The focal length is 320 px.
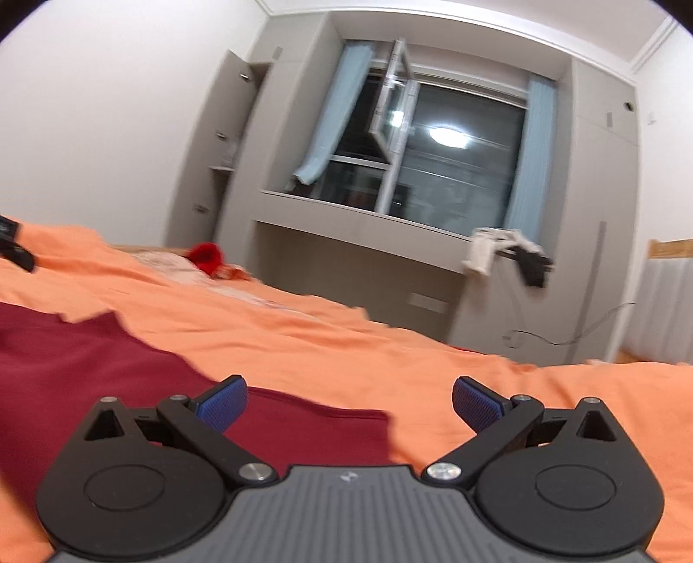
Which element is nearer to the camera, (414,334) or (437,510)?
(437,510)

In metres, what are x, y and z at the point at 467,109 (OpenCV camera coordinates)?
(0.988, -1.643, 2.247)

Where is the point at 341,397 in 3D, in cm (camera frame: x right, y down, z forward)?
(-1.1, 11.3, 37.4)

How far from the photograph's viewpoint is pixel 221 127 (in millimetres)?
1911

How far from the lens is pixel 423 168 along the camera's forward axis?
2.413 m

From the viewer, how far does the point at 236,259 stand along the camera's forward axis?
194.4 centimetres

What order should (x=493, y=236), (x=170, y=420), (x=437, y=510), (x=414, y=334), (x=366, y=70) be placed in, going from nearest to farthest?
(x=437, y=510)
(x=170, y=420)
(x=414, y=334)
(x=493, y=236)
(x=366, y=70)

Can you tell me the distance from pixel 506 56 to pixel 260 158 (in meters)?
1.961

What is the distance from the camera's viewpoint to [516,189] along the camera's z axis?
1.914m

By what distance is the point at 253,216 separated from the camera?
1.895 meters

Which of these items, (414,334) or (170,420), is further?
(414,334)

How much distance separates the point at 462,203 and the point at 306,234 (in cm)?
125.9

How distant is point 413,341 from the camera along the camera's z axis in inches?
42.56

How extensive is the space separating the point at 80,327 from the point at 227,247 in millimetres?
1752

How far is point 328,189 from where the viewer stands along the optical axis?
253.7 centimetres

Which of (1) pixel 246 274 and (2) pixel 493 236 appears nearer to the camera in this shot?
(1) pixel 246 274

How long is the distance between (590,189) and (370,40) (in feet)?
6.676

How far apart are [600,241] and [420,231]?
109.6cm

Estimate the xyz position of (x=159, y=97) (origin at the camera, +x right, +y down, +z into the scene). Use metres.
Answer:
(-1.129, -1.210, 1.353)

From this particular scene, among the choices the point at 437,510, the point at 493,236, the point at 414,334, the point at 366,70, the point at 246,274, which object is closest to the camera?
the point at 437,510

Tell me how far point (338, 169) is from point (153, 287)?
2238 mm

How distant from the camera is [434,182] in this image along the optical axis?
2411mm

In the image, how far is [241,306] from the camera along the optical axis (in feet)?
2.040
